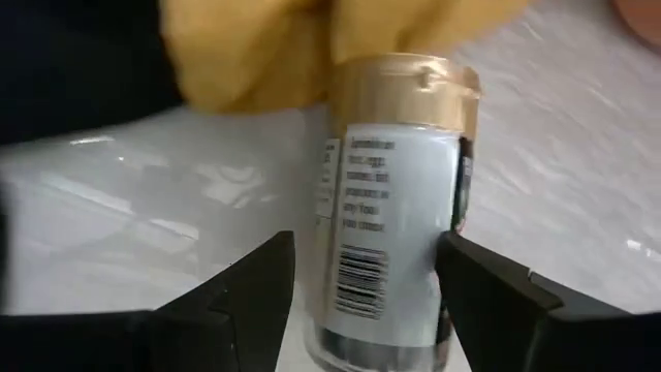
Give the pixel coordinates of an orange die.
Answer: I can't see the orange die here.
how about the tan cap, is it farther than 0.18 metres from the camera
Answer: No
